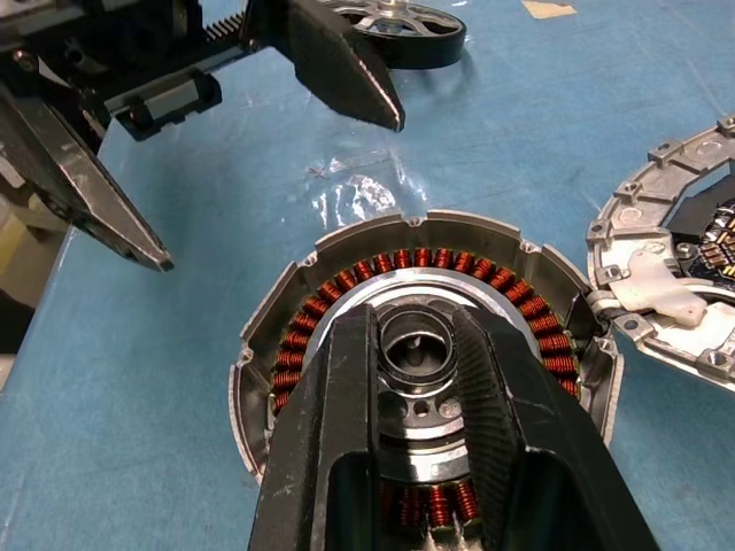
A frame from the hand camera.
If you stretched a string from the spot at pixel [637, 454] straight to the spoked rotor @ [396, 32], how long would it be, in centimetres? 20.4 centimetres
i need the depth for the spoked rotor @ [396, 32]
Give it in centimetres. 22.0 centimetres
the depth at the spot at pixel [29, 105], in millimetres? 104 millimetres
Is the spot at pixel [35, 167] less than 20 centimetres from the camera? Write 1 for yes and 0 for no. 1
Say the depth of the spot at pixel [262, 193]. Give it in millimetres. 201 millimetres
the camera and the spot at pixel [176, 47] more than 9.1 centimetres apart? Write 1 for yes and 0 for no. 1
